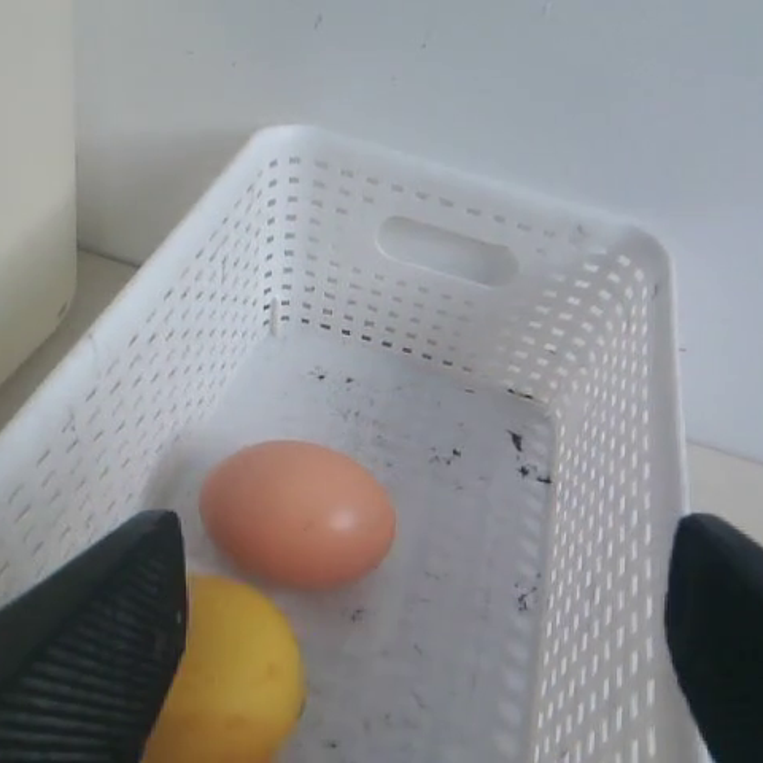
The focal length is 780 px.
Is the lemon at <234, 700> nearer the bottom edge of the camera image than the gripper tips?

Yes.

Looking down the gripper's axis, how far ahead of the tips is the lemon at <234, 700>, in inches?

1.2 in.

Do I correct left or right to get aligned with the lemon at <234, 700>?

Left.

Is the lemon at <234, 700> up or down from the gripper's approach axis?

Down.

